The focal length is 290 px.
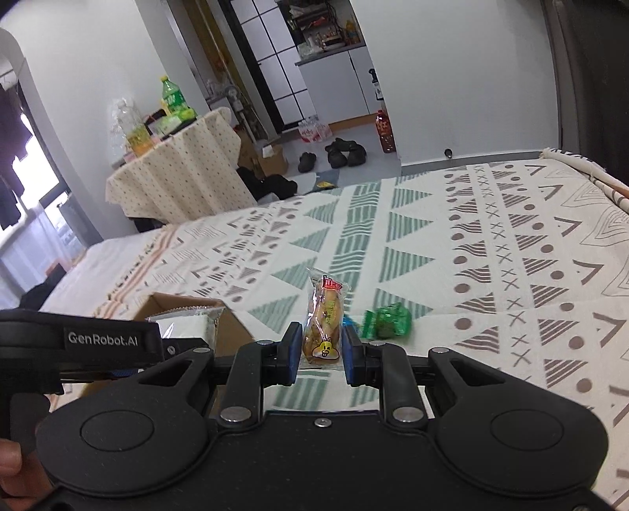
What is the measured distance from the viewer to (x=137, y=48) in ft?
3.919

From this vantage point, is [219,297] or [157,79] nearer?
[219,297]

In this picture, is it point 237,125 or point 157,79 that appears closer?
point 157,79

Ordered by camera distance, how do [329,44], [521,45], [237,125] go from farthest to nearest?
1. [329,44]
2. [237,125]
3. [521,45]

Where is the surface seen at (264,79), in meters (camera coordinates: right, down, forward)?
(-0.670, -2.038, 2.873)

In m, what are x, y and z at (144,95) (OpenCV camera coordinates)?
(-1.167, -1.058, 1.433)

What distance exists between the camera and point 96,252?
40.32 inches

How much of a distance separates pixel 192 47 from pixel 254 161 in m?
1.932

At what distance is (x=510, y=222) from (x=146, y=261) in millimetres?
849

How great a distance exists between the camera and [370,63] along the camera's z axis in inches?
82.26

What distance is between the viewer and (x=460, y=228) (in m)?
0.378

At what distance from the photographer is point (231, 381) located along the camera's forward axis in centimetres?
7.0

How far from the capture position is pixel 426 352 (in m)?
0.267

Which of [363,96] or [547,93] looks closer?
[547,93]

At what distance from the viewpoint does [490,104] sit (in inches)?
43.86

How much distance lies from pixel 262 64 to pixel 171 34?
1.591 meters

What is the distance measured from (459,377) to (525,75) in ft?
5.077

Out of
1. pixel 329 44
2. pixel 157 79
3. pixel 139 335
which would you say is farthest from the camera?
pixel 329 44

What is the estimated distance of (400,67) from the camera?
1.155 m

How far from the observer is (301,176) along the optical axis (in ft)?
6.458

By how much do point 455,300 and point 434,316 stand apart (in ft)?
0.100

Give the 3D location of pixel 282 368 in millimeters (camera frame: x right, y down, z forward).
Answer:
(-13, 36, 89)

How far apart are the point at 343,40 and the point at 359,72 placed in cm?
45.7
